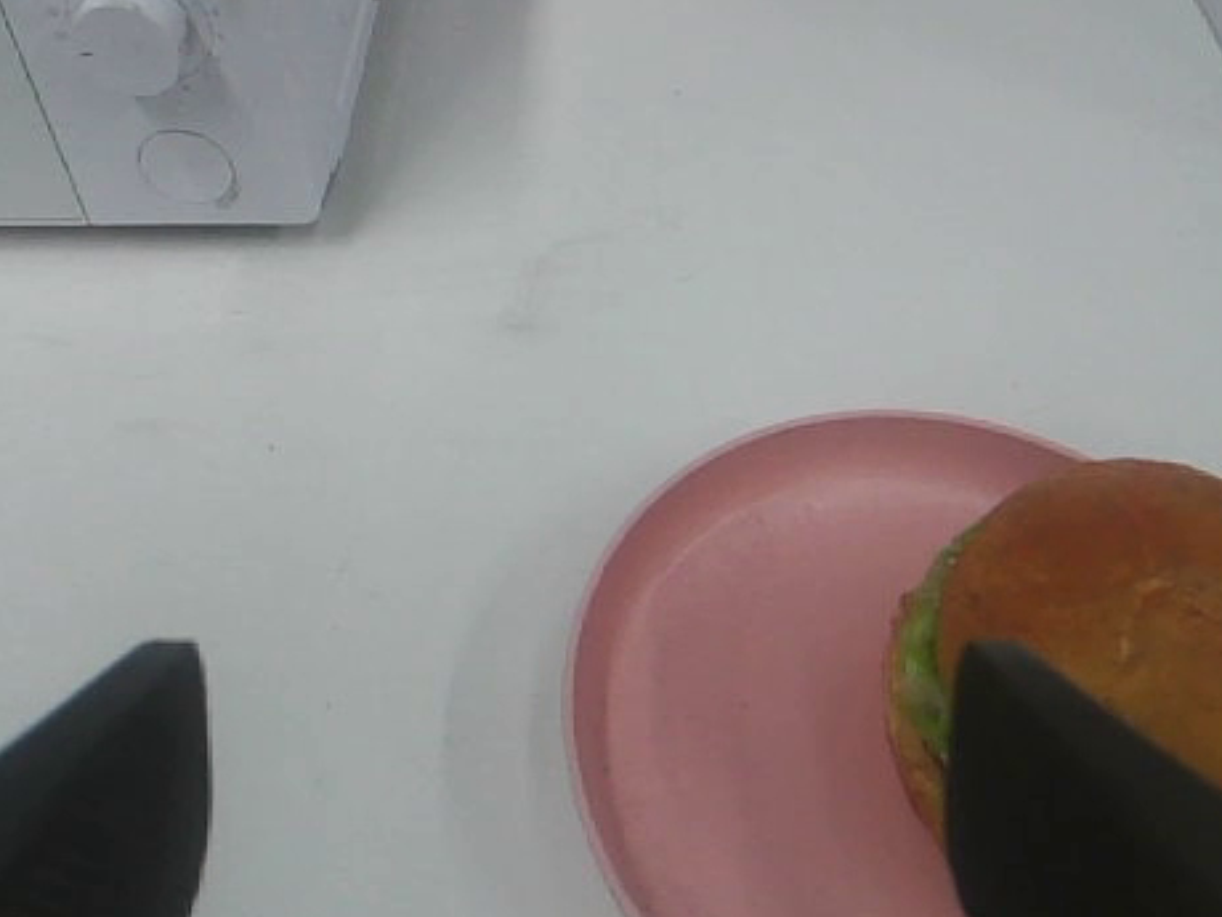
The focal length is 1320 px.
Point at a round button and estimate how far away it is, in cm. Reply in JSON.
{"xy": [184, 166], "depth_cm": 50.9}
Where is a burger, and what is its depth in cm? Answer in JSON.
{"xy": [1151, 578], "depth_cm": 30.7}
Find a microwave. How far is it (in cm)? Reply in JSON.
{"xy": [17, 11], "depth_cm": 46.1}
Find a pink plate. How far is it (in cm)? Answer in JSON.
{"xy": [769, 857], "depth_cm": 36.3}
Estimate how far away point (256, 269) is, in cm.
53.7
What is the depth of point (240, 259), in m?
0.541
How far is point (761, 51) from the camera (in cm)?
62.5
